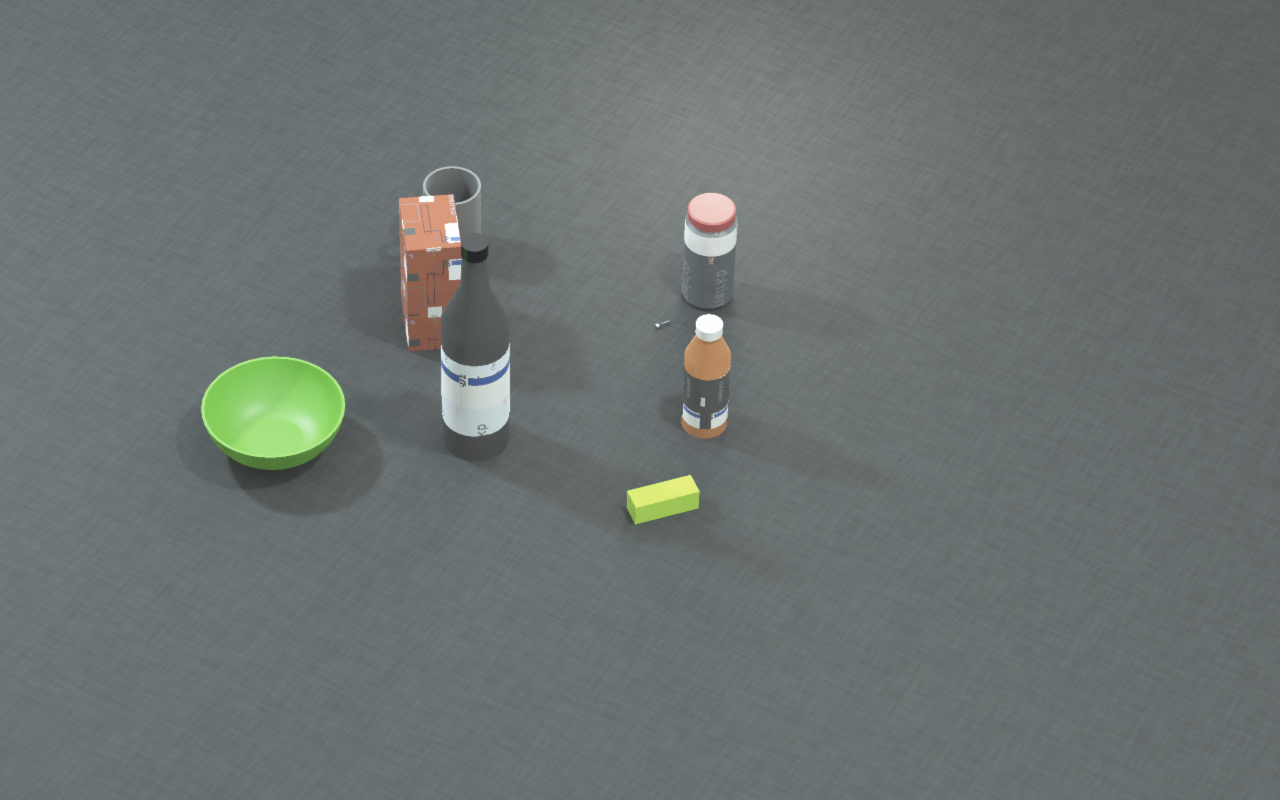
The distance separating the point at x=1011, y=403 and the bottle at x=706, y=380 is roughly 0.4 m.
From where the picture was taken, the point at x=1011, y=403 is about 4.4 m away.
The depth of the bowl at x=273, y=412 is 4.3 m.
